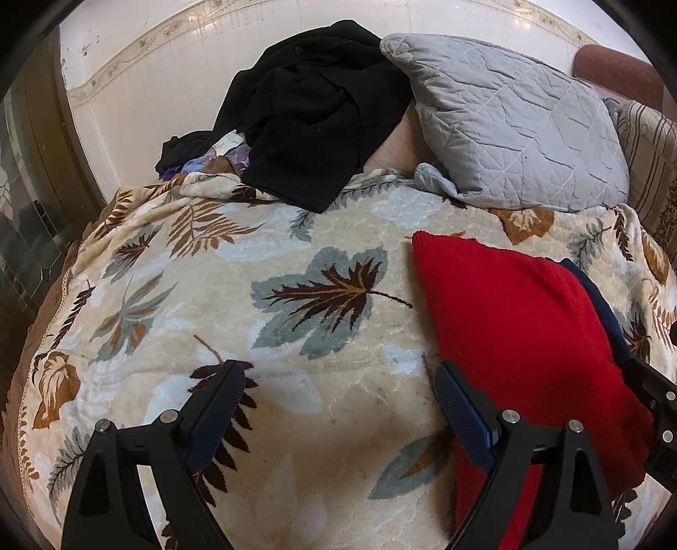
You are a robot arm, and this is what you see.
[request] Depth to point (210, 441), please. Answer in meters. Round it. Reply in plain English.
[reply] Close to 0.07 meters.
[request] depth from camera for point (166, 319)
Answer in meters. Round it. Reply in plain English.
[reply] 0.23 meters, roughly.
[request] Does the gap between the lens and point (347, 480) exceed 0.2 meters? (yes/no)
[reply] no
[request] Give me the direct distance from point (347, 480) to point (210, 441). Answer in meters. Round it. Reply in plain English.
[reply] Around 0.12 meters.
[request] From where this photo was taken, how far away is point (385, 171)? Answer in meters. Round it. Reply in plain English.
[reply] Its depth is about 0.43 meters.
